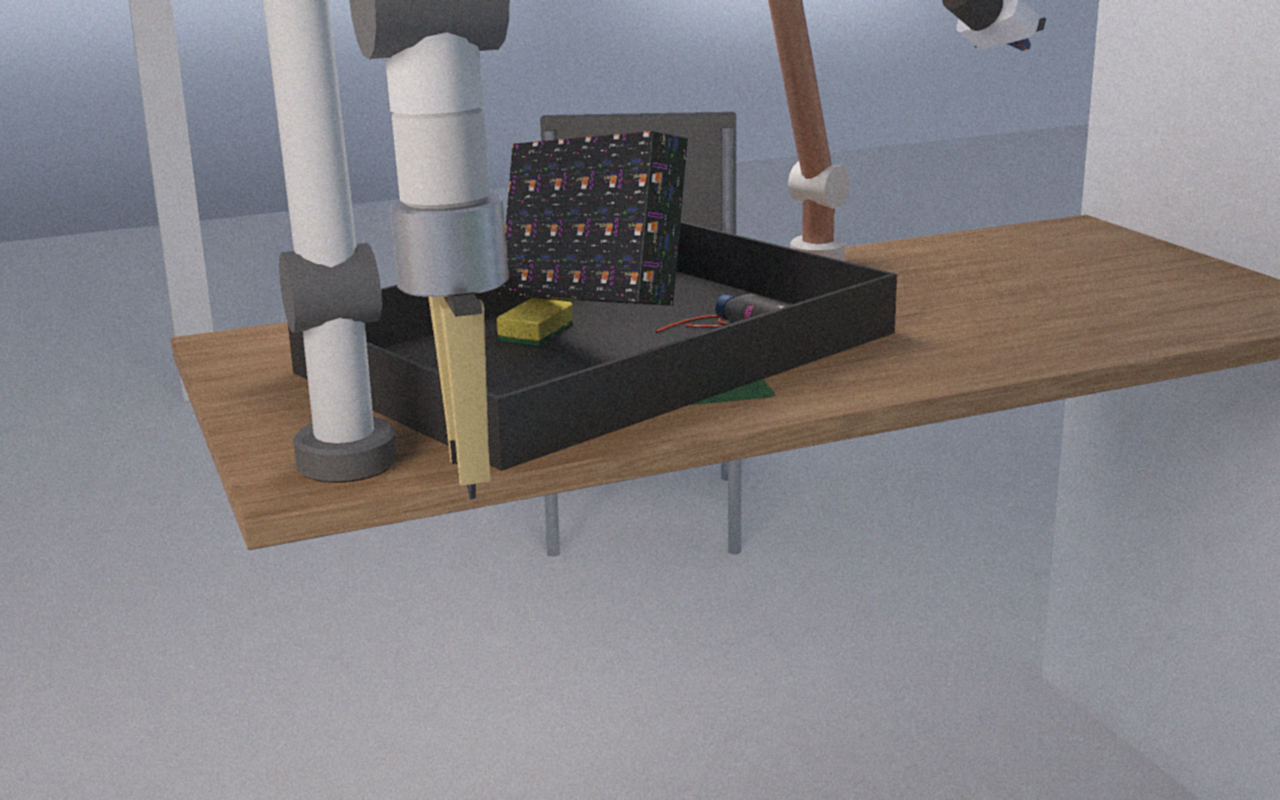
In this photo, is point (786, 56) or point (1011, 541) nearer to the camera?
point (786, 56)

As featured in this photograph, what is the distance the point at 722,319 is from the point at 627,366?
37.3 cm

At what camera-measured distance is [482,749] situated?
2.51 metres

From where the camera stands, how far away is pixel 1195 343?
1786 mm

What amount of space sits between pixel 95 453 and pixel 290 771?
157.8 centimetres

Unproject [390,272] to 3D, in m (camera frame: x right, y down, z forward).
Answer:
(-0.863, -0.441, 5.230)

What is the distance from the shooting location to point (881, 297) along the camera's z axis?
5.935ft

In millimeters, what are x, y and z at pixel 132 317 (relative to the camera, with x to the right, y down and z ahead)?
(-1612, -262, 4801)

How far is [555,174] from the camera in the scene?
1801mm

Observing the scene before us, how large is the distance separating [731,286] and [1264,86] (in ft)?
2.46

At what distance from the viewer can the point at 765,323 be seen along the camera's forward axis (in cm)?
168.0

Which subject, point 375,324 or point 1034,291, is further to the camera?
point 1034,291

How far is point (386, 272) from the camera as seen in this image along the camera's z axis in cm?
523.1

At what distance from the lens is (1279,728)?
2.16 meters

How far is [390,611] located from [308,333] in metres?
1.61

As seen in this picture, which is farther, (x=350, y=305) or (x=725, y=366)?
(x=725, y=366)

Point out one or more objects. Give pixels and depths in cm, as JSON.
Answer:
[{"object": "sponge", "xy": [535, 321], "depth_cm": 180.9}]

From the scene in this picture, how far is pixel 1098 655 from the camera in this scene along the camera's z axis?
2.52m
